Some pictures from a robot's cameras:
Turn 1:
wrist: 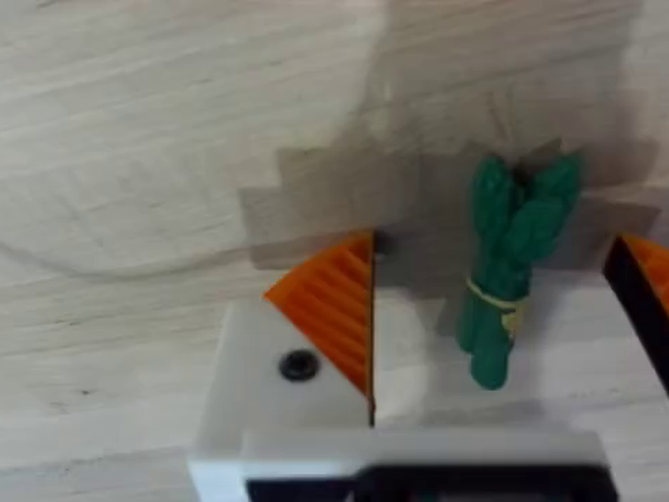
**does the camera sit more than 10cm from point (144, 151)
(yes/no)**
yes

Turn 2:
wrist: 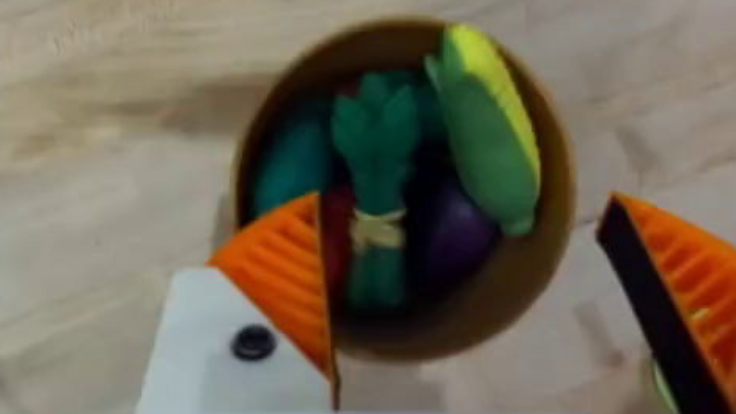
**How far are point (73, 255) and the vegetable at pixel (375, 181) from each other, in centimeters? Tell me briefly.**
Roughly 17.0cm in a straight line.

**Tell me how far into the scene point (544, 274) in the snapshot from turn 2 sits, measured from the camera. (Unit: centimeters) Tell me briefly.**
About 24.4cm.

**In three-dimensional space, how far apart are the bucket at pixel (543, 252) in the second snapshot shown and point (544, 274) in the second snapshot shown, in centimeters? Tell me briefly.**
I'd say 1.0cm.

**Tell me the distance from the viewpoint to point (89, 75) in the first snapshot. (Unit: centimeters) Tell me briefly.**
The camera is 15.3cm from point (89, 75) in the first snapshot.

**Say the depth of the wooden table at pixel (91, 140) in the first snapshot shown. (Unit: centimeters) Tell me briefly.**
I'd say 16.5cm.

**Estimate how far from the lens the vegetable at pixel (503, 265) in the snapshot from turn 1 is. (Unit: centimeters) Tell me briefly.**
It's about 18.6cm away.

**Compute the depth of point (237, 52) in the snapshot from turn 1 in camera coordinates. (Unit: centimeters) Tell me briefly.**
Its depth is about 14.8cm.

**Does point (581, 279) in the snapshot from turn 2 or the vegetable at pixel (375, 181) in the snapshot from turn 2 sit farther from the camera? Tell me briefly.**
My answer is point (581, 279) in the snapshot from turn 2.

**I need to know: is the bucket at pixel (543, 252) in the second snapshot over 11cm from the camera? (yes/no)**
yes

